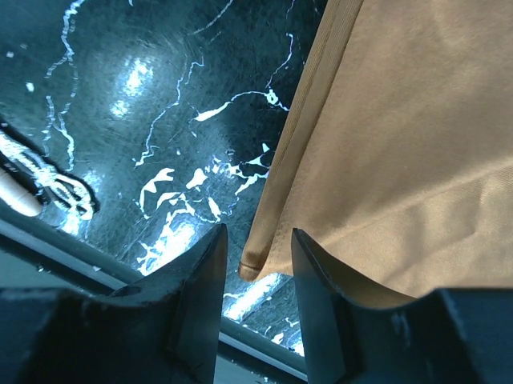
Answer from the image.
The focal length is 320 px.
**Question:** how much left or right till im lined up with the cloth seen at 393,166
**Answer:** Right by 0.068 m.

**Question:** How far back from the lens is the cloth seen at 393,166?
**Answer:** 0.155 m.

